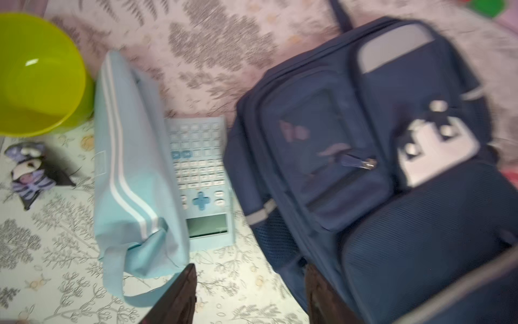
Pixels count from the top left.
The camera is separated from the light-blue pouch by eighteen centimetres.
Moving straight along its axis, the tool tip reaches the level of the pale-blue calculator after fifteen centimetres.
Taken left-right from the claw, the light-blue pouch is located eleven centimetres to the left.
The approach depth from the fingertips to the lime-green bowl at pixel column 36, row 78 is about eighteen centimetres.
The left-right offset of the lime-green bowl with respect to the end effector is twenty-six centimetres to the left.
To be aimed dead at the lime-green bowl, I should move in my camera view up.
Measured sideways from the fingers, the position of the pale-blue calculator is six centimetres to the left.
